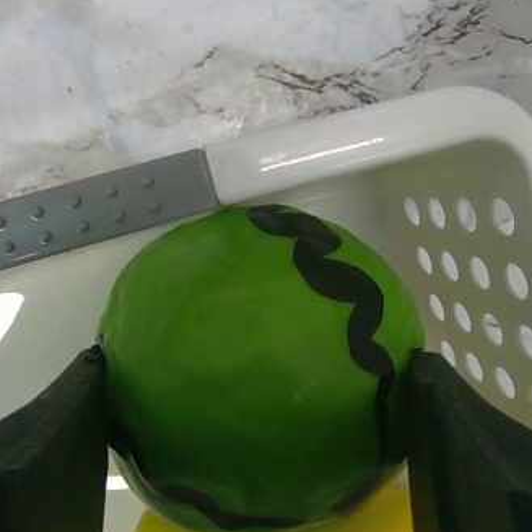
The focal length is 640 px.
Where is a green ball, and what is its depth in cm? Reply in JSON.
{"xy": [259, 334], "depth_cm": 11.3}
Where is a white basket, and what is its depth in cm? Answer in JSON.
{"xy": [418, 174], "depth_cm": 17.0}
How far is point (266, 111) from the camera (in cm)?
19.3
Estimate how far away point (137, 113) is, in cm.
18.6
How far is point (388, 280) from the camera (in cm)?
12.8
